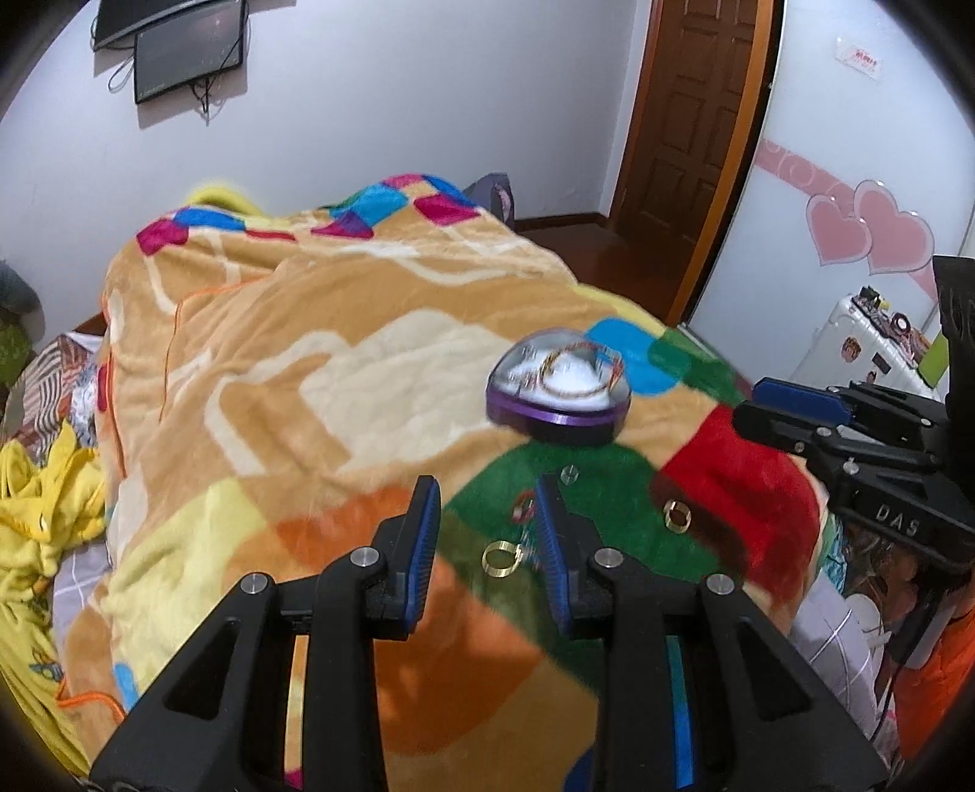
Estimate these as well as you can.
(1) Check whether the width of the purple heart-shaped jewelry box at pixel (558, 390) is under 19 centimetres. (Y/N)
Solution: Y
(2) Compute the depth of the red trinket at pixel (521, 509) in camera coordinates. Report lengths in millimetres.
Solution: It's 218 millimetres away.
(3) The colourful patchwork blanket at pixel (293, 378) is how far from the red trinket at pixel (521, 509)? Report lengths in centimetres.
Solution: 20.5 centimetres or so.
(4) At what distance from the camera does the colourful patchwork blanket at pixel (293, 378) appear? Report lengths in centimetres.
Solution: Approximately 27.5 centimetres.
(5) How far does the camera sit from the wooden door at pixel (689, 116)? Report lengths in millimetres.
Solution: Looks like 1267 millimetres.
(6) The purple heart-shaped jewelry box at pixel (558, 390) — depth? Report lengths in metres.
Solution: About 0.268 metres.
